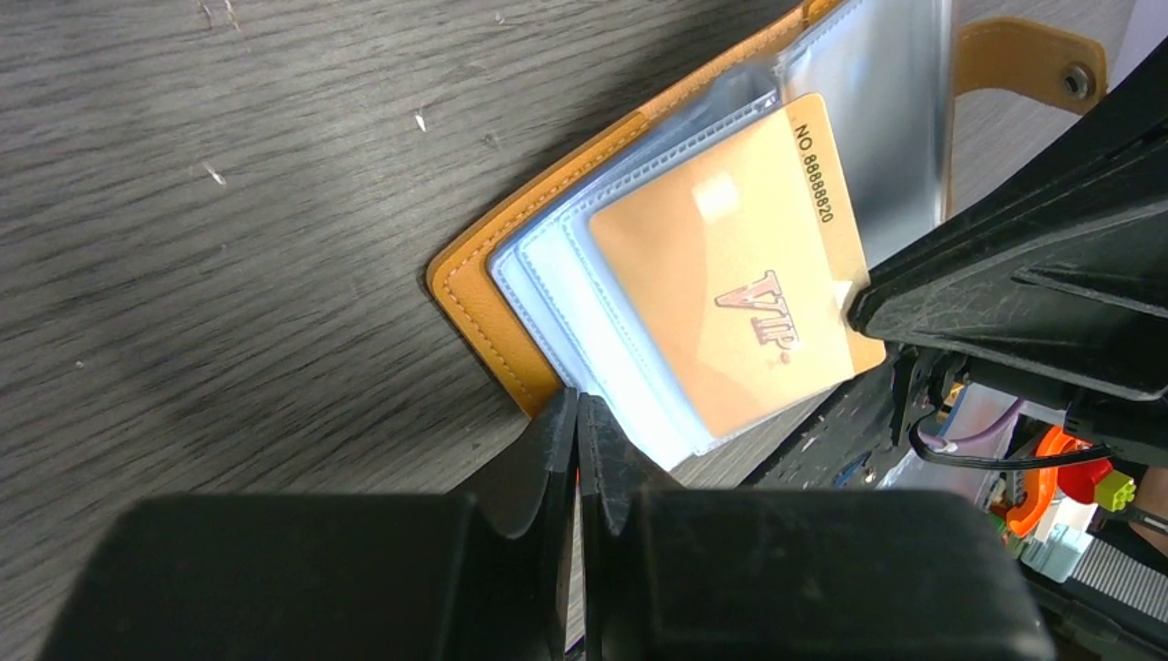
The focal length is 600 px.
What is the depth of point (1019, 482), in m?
0.733
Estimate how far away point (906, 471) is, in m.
0.420
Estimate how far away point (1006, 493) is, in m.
0.755
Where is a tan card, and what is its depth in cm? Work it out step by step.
Position in the image: (727, 241)
Endpoints: (651, 335), (855, 222)
Apparent span = √((855 − 651)² + (335 − 222)²) = 233 px
True span ≈ 5.4 cm
Depth = focal length × true span ÷ apparent span = 600 × 5.4 ÷ 233 = 13.9 cm
